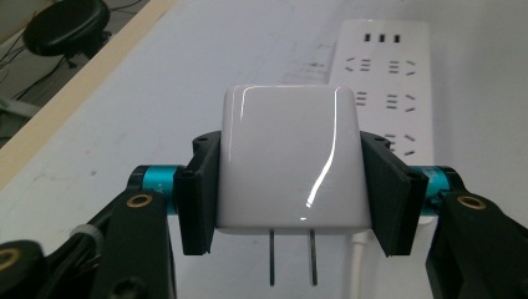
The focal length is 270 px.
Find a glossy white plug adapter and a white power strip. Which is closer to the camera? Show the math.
Glossy white plug adapter: at (292, 187), depth ~ 8.0 cm
White power strip: at (380, 65), depth ~ 25.2 cm
Comparison: 8.0 < 25.2
Answer: glossy white plug adapter
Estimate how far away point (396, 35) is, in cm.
27.0
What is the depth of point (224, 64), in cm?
33.5
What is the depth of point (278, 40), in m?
0.34
